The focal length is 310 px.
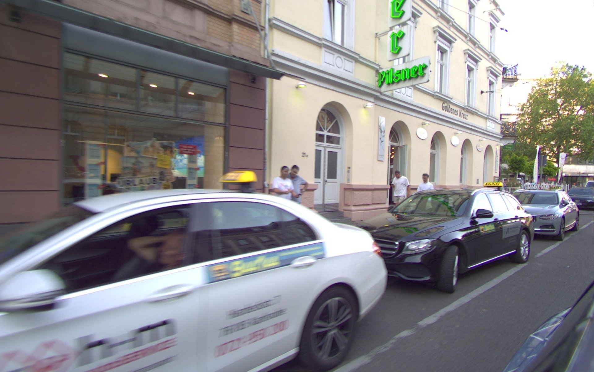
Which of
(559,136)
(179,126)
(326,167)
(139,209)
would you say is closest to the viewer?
(139,209)

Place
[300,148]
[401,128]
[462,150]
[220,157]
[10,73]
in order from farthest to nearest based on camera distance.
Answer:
[462,150]
[401,128]
[300,148]
[220,157]
[10,73]

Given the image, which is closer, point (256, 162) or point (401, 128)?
point (256, 162)

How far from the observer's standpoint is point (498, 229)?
5339 millimetres

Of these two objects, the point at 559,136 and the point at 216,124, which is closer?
the point at 216,124

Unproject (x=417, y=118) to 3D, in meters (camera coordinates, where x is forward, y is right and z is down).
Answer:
(13.34, 5.41, -2.66)

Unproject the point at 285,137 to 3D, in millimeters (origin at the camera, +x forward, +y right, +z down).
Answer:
(8565, -205, -1199)

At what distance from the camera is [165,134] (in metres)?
12.8

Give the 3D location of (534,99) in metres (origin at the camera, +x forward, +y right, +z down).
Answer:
(42.87, 33.70, -11.20)

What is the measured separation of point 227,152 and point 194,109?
2.59m

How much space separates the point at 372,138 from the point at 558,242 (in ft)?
19.6

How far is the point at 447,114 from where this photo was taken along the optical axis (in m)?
14.9

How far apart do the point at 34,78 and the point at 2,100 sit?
543mm

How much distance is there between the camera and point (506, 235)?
219 inches

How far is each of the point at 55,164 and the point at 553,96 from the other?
52.5 metres

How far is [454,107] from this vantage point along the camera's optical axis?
15804 mm

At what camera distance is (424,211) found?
6.82m

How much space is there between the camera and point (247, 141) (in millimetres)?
7469

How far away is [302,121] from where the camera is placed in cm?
894

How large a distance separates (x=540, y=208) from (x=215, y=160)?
9.27m

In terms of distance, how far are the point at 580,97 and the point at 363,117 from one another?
43802 mm

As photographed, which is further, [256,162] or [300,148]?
[300,148]

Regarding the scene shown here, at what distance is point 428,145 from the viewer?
46.2 feet
